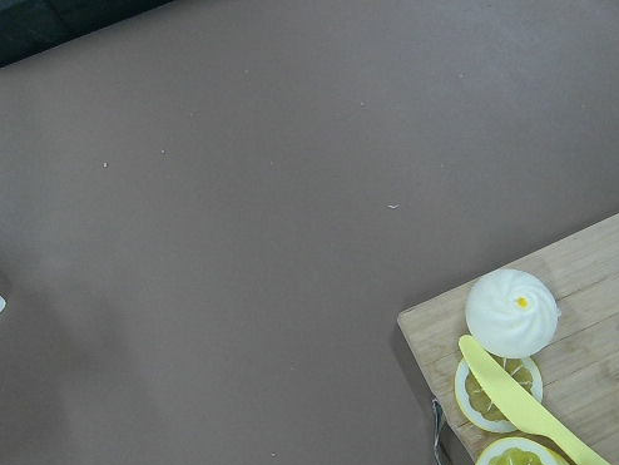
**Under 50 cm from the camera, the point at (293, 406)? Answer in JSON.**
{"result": true}

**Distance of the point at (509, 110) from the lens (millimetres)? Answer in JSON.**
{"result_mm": 471}

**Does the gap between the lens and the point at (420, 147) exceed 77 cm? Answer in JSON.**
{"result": false}

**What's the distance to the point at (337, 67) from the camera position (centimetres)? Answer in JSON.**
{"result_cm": 49.9}

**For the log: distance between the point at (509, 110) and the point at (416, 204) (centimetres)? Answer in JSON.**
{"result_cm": 11.4}

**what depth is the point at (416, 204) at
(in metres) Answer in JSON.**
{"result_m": 0.449}

